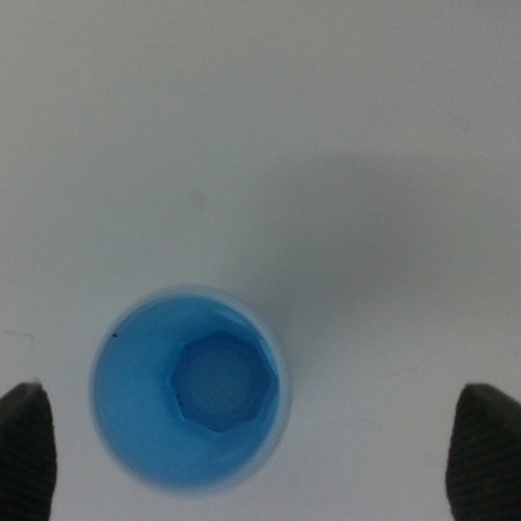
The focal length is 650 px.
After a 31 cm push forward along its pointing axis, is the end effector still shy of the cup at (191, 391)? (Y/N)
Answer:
N.
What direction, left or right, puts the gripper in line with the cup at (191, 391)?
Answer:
Left.
